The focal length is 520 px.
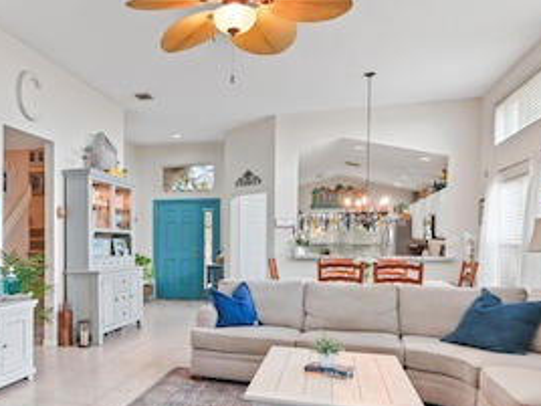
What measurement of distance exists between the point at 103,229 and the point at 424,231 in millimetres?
5364

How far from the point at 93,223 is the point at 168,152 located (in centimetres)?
428

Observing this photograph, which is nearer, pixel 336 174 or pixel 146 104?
pixel 146 104

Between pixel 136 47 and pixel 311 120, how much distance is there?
3440 mm

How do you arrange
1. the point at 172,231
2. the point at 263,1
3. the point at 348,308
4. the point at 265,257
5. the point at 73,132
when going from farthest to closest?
the point at 172,231
the point at 265,257
the point at 73,132
the point at 348,308
the point at 263,1

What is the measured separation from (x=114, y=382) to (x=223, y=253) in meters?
5.11

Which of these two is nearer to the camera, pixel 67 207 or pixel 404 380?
pixel 404 380

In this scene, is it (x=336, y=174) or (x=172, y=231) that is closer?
(x=172, y=231)

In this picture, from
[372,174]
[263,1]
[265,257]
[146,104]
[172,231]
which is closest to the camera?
[263,1]

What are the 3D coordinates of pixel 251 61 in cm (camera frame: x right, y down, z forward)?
(-26, -141, 546)

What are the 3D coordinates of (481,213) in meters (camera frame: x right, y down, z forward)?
(2.41, 0.15, 7.08)

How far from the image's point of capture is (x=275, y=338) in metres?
4.14

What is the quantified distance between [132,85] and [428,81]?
335 centimetres

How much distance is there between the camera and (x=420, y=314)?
4591mm

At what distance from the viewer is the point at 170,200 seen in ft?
31.1

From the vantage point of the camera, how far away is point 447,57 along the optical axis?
5.75m

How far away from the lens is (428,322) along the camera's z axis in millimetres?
4560

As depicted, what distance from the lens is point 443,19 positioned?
4772 millimetres

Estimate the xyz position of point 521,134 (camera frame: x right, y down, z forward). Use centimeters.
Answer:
(236, -65, 596)

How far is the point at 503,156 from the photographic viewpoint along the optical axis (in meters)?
6.49

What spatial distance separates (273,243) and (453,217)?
2299mm

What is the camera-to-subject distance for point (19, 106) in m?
4.44

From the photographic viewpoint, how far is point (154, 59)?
5166 mm
